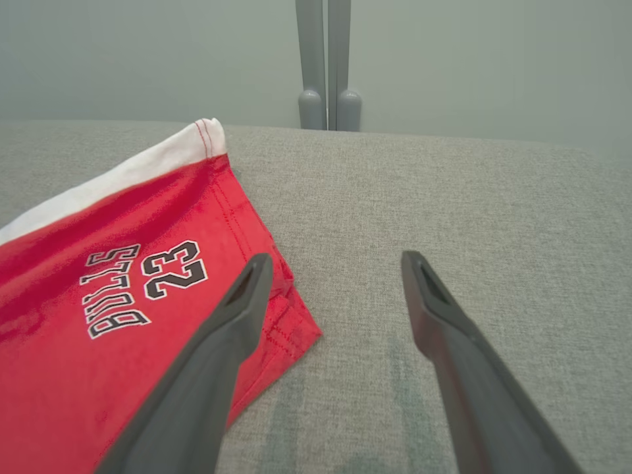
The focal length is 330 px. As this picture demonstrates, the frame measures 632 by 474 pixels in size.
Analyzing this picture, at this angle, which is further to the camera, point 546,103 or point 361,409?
point 546,103

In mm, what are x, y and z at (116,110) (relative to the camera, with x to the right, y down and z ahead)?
(-377, -240, 614)

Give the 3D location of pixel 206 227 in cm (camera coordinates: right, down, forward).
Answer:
(-6.8, -0.6, 20.4)

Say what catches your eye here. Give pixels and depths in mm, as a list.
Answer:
- shorts [35, 330]: 161 mm

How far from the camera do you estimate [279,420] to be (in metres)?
0.147

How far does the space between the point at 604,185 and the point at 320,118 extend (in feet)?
1.436

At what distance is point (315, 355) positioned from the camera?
0.163 m

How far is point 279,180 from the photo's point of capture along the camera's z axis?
0.804 ft

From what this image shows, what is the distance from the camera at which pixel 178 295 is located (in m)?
0.175

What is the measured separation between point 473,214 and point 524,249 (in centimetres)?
3.8

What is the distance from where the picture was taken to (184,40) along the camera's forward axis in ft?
1.632

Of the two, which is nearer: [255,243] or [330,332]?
[330,332]

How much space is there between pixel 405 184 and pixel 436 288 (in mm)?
163

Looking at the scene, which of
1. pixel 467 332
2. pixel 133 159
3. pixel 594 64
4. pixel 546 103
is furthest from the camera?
pixel 546 103

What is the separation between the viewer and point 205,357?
0.071 m

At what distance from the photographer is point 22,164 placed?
0.268 meters

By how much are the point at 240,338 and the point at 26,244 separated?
0.161m

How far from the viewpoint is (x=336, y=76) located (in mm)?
522
